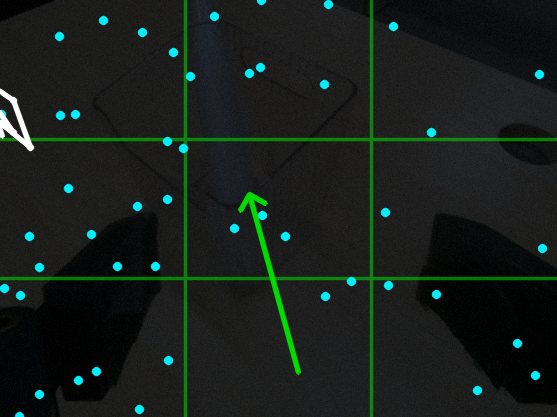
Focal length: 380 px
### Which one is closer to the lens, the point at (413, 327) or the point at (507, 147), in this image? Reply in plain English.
The point at (413, 327) is closer to the camera.

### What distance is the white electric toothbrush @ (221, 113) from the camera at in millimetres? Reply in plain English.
214 mm, roughly.

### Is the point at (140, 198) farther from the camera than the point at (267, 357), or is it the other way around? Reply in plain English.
The point at (140, 198) is the farther one.

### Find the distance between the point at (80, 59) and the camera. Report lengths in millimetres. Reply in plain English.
The camera is 392 mm from the point at (80, 59).

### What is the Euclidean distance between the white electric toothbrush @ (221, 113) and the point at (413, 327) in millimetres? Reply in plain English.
Best guess: 172 mm.

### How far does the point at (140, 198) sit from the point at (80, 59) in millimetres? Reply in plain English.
They're about 214 mm apart.

